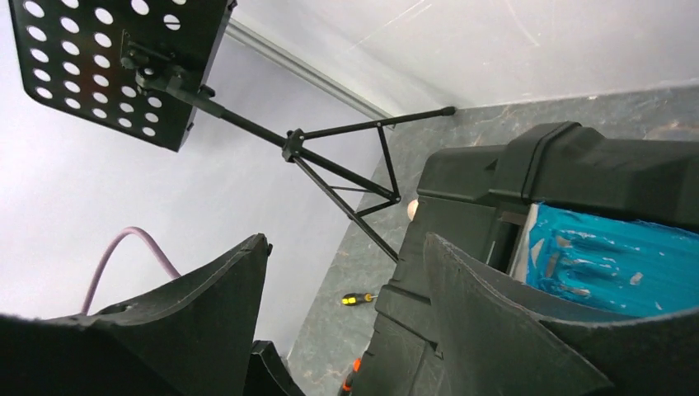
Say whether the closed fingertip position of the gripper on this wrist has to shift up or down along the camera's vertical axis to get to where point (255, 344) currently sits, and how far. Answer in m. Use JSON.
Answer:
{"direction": "down", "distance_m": 0.112}

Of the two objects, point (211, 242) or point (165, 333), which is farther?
point (211, 242)

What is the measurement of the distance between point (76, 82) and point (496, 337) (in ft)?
2.458

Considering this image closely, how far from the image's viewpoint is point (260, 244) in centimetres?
13.4

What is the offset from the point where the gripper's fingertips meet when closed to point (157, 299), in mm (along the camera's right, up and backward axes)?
(-42, -6, 69)

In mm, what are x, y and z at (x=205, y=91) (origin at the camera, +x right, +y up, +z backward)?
(-237, 179, -592)

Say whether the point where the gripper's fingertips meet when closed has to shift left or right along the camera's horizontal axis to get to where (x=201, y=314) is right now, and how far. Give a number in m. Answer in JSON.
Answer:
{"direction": "left", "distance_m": 0.033}

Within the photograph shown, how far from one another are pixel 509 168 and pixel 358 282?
1.969 feet

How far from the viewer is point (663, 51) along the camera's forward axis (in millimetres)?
338

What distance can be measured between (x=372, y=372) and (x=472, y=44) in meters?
0.422

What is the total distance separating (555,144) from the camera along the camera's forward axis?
0.185 m

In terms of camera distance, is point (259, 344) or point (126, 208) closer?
point (259, 344)

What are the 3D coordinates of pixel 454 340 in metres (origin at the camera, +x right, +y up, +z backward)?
(0.032, -0.042, -0.105)

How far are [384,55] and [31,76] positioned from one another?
1.931 feet

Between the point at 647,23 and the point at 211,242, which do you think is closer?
the point at 647,23

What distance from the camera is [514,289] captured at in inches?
3.38

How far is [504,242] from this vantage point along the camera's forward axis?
0.698 feet

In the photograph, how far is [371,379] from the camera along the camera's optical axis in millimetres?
262

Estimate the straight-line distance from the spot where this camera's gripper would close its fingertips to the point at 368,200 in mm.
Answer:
747

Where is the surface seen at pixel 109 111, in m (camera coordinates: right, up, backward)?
(-0.441, 0.162, -0.652)

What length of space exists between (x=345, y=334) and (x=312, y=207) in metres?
0.349

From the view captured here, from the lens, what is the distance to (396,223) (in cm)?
73.1

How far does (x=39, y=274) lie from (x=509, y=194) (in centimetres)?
95.3

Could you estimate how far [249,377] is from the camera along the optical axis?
306 millimetres

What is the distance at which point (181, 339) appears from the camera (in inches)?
2.87

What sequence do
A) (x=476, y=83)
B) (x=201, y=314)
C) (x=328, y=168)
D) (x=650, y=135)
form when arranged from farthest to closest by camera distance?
(x=328, y=168) > (x=476, y=83) > (x=650, y=135) > (x=201, y=314)

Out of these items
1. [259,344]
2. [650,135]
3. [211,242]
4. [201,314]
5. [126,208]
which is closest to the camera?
[201,314]
